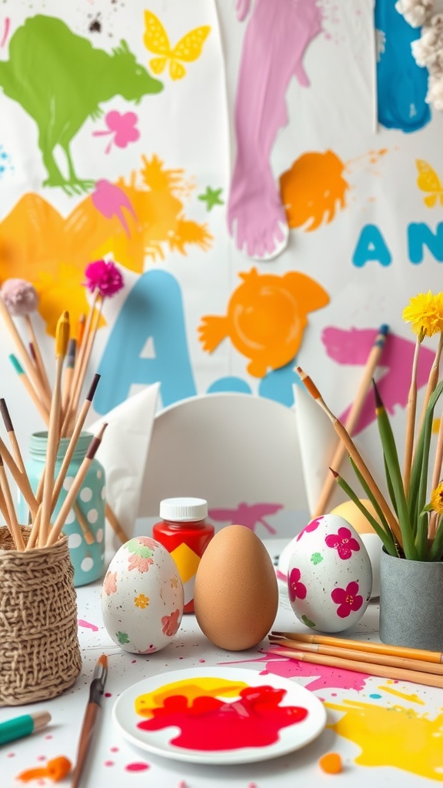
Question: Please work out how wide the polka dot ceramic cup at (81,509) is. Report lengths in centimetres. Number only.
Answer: 4.9

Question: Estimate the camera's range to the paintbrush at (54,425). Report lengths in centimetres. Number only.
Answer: 55.8

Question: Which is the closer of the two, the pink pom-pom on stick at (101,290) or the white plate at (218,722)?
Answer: white plate

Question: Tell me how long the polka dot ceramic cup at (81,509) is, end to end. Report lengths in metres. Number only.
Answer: 0.089

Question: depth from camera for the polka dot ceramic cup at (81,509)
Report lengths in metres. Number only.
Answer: 0.672

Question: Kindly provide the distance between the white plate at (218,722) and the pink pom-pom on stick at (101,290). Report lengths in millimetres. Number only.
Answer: 370

